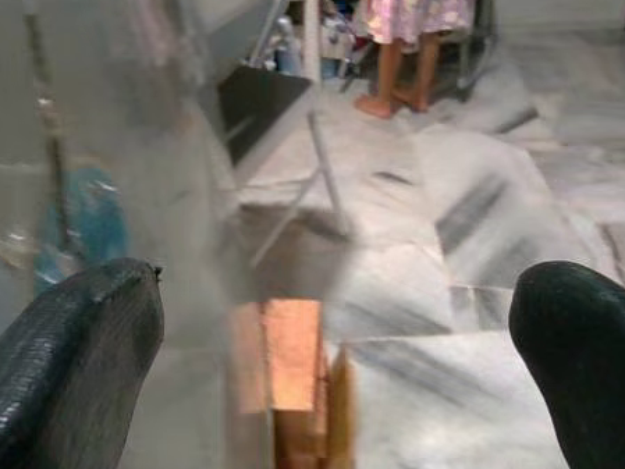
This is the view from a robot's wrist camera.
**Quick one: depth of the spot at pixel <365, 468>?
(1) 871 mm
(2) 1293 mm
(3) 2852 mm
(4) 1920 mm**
1

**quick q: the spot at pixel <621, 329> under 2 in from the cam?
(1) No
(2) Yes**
1

